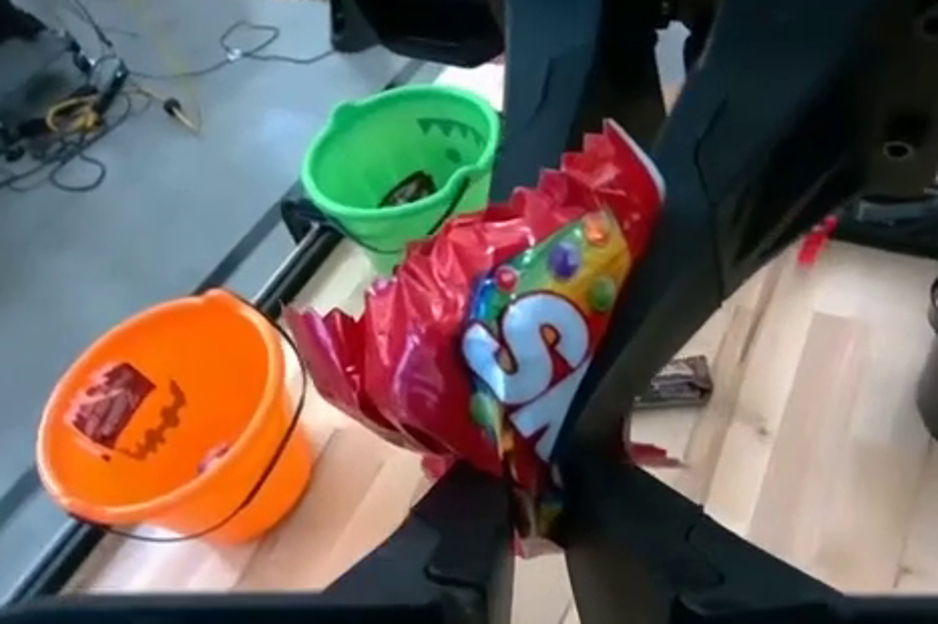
the red crinkly candy packet near (515, 322) up/down from approach axis (gripper frame): up 0.031m
the red crinkly candy packet near (515, 322) offset from gripper (L/R): left 0.006m
